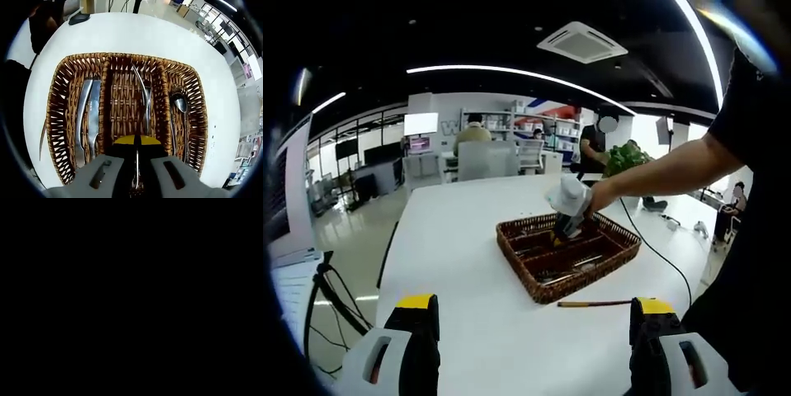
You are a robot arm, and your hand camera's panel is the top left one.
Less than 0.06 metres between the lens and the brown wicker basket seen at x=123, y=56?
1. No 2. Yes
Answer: 1.
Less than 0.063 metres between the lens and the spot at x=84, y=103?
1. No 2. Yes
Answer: 1.
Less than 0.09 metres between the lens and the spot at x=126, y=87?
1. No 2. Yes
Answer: 1.
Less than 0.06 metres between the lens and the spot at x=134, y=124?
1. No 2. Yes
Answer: 1.
